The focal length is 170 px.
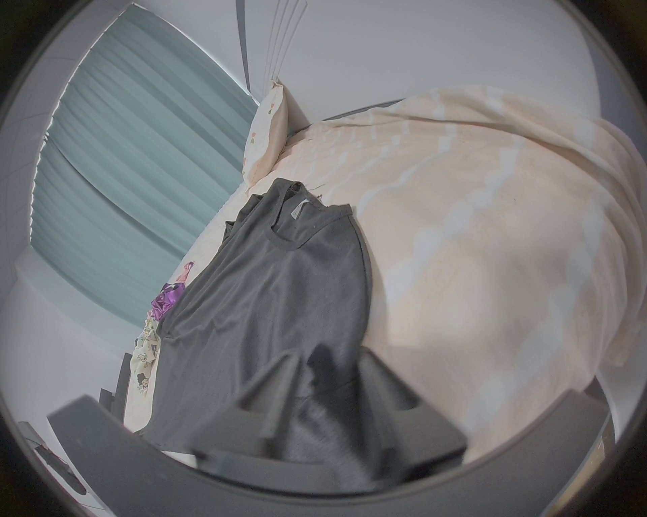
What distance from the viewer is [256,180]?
593 millimetres

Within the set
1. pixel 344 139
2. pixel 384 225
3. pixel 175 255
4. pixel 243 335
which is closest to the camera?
pixel 384 225

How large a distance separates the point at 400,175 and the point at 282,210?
176 millimetres

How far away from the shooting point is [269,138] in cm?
52.3

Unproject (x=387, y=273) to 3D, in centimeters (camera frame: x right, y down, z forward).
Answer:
(4.1, 1.0, 10.8)

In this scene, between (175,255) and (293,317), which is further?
(175,255)

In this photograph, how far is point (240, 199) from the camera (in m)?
0.66

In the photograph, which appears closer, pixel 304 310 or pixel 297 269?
pixel 304 310

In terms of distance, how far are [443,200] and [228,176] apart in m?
1.72

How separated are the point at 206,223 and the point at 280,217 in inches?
65.22

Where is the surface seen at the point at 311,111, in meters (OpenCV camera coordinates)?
(-0.037, -0.472, 0.460)

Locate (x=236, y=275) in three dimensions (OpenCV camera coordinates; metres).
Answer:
(-0.133, 0.025, 0.254)

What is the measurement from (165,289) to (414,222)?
32.02 inches

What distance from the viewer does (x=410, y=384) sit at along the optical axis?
6.8cm

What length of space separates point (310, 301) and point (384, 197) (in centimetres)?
10.8

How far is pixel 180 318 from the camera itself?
0.34 m

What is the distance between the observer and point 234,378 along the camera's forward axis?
0.405 ft

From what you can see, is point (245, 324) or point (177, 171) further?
point (177, 171)

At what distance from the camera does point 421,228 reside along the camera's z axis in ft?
0.35

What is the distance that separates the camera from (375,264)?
117 mm

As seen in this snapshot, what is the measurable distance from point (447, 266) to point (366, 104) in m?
0.34

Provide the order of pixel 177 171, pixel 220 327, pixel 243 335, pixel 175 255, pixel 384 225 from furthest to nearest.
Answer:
pixel 175 255 → pixel 177 171 → pixel 220 327 → pixel 243 335 → pixel 384 225

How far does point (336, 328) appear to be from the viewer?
0.10 m
